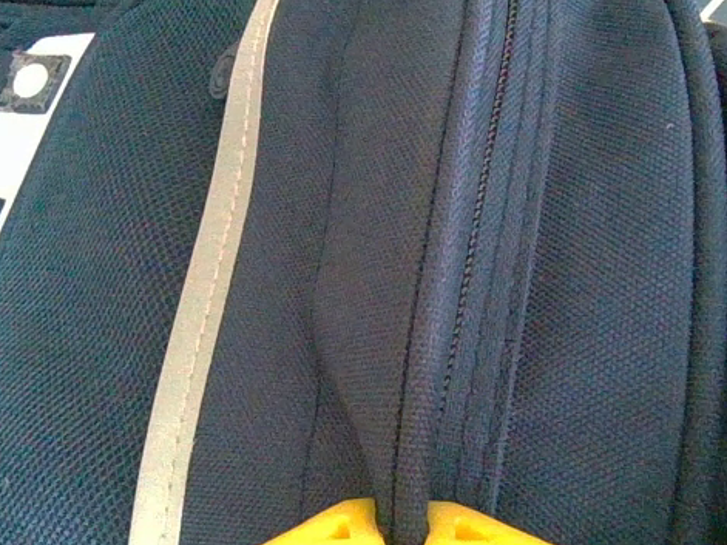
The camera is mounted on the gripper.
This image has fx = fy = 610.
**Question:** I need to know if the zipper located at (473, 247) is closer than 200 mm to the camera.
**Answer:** yep

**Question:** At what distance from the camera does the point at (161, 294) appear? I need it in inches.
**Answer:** Approximately 5.2 in.

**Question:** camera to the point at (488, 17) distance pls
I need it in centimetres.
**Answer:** Roughly 9.7 cm.

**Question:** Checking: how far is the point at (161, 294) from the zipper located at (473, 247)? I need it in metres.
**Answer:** Roughly 0.073 m.

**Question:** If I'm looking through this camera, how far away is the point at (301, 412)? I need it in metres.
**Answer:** That's 0.116 m.

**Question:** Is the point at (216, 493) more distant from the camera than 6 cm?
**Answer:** yep

